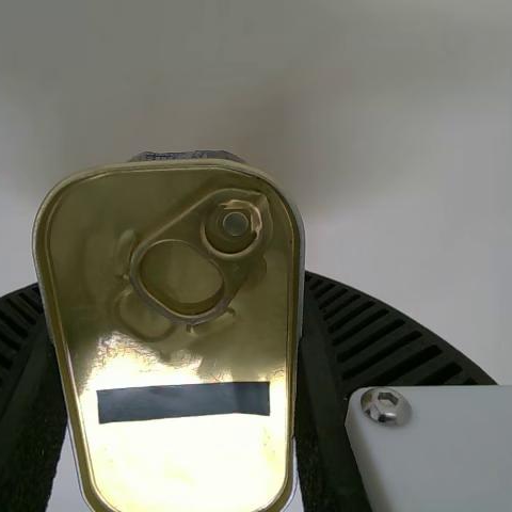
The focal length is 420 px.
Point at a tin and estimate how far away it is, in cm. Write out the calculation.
Pixel: (184, 352)
Opposite edges: (50, 332), (300, 332)
Size in the image = 300 - 50 = 250 px
True size ≈ 5.2 cm
Distance = focal length × true size / size in the image = 420 × 5.2 / 250 = 8.7 cm
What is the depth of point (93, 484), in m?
0.10
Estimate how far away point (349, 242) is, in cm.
17.0
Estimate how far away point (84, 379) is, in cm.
9.0
